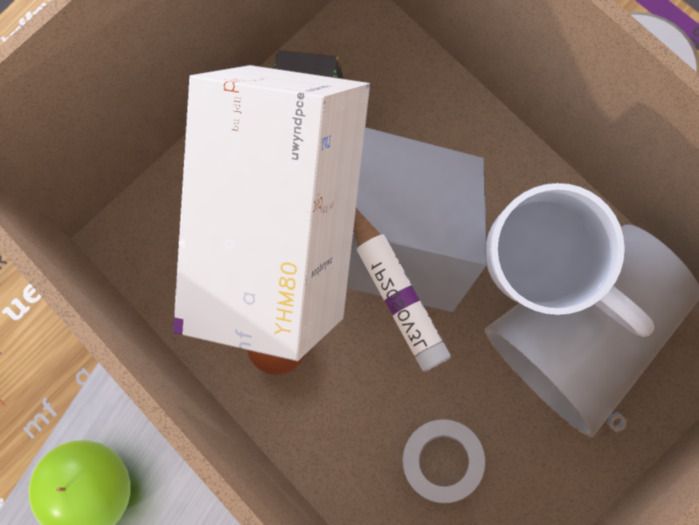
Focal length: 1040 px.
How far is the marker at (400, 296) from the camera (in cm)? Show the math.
Physical span ≈ 9.3 cm
Opposite edges: (355, 214), (437, 364)
Apparent span = √((437 - 355)² + (364 - 214)²) = 171 px
Depth = focal length × physical span / apparent span = 1040 × 9.3 / 171 = 56.6 cm
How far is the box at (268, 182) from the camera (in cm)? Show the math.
Physical span ≈ 14.3 cm
Opposite edges: (249, 349), (281, 70)
Apparent span = √((281 - 249)² + (349 - 70)²) = 281 px
Depth = focal length × physical span / apparent span = 1040 × 14.3 / 281 = 52.9 cm
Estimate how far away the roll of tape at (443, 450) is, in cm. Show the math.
Physical span ≈ 5.1 cm
Opposite edges: (443, 420), (443, 502)
Apparent span = 502 - 420 = 82 px
Depth = focal length × physical span / apparent span = 1040 × 5.1 / 82 = 64.7 cm
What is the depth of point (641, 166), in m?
0.613
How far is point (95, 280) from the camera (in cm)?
65.9
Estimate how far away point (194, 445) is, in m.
0.477
